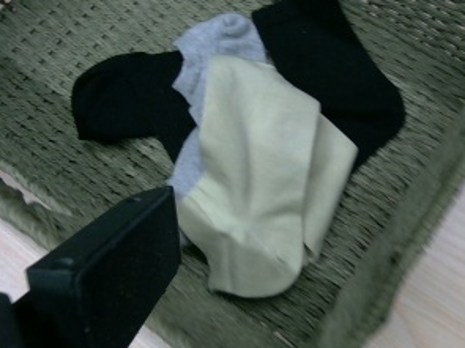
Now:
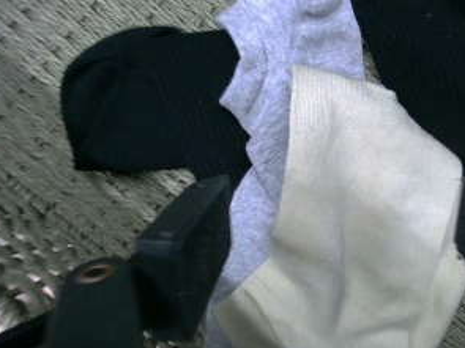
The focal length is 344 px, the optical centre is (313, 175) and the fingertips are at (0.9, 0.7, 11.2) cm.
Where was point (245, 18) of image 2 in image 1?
[187, 39]
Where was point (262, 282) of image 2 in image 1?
[200, 189]
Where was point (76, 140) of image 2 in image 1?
[80, 123]
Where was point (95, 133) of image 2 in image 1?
[93, 117]
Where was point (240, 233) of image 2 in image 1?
[186, 161]
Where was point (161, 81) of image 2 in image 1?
[137, 82]
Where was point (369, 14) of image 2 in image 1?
[267, 34]
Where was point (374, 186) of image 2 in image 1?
[262, 117]
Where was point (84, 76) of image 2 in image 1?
[87, 85]
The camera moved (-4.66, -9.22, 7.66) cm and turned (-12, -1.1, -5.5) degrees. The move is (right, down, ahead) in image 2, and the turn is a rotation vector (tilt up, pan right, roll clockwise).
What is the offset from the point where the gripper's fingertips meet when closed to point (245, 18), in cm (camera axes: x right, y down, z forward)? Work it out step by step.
Match in image 1: (187, 39)
Lens distortion: small
Without the rotation = (187, 39) rotated by (12, 1.1, 5.5) degrees = (199, -65)
Parallax in y = -65 - 18 = -83 px
Pixels from centre = -65 - 175 = -240 px
Depth = (focal length · move down - pixels from centre · move ahead) / parallax = (344 · (-9.22) - (-240) · 7.66) / (-83) = (-3171.68 - (-1838.4)) / (-83) = -1333.28 / (-83) = 16.1 cm
Right of the camera = (x - centre x) · depth / focal length = (245 - 313) · 16.1 / 344 = -3.2 cm
Down from the camera = (y - centre y) · depth / focal length = (18 - 175) · 16.1 / 344 = -7.3 cm
From the fingertips = (right, down, depth) - fingertips = (-3.2, -7.3, 16.1) - (0.9, 0.7, 11.2) = (-4.1, -8.0, 4.9) cm
If I closed now, would that point be between the fingertips? no
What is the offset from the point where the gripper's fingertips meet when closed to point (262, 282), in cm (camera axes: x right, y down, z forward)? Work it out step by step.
Match in image 1: (200, 189)
Lens distortion: small
Without the rotation = (200, 189) rotated by (12, 1.1, 5.5) degrees = (208, 106)
Parallax in y = 106 - 282 = -176 px
Pixels from centre = 106 - 175 = -69 px
Depth = (focal length · move down - pixels from centre · move ahead) / parallax = (344 · (-9.22) - (-69) · 7.66) / (-176) = (-3171.68 - (-528.54)) / (-176) = -2643.14 / (-176) = 15.0 cm
Right of the camera = (x - centre x) · depth / focal length = (262 - 313) · 15.0 / 344 = -2.2 cm
Down from the camera = (y - centre y) · depth / focal length = (282 - 175) · 15.0 / 344 = 4.7 cm
From the fingertips = (right, down, depth) - fingertips = (-2.2, 4.7, 15.0) - (0.9, 0.7, 11.2) = (-3.1, 4.0, 3.8) cm
If I closed now, would that point be between the fingertips? no
